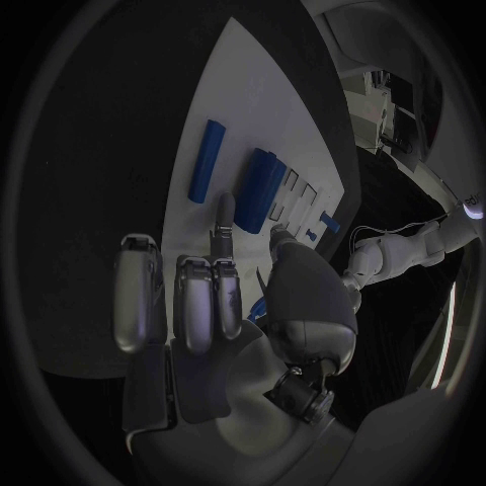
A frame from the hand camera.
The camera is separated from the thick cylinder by 4 in.
